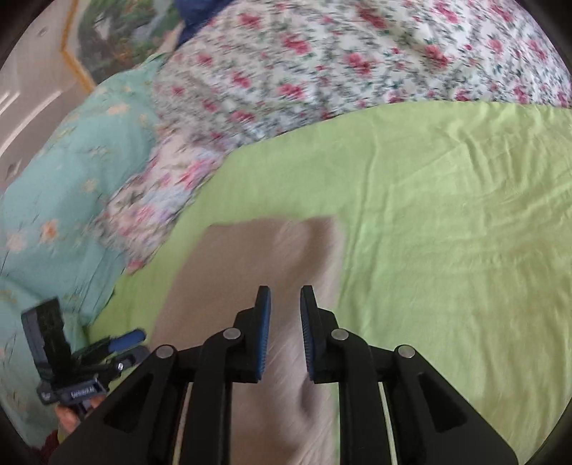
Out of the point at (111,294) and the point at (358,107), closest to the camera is the point at (358,107).
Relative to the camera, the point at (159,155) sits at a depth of 52.8 cm.
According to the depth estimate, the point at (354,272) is 21.7 cm from the camera.
